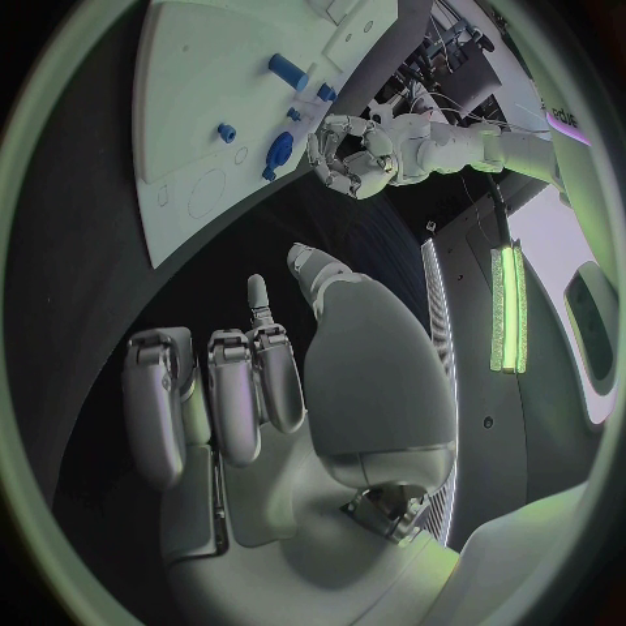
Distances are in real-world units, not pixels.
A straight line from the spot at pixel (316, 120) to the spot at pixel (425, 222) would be 3.18 m long.
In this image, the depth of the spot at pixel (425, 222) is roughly 2.54 m.
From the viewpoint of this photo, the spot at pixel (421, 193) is 2.29 m away.
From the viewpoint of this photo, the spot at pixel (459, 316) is 1.73 m away.
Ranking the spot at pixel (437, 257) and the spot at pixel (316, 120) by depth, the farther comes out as the spot at pixel (437, 257).
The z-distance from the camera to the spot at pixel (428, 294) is 2.23 m.
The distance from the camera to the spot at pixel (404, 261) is 1.90 m.
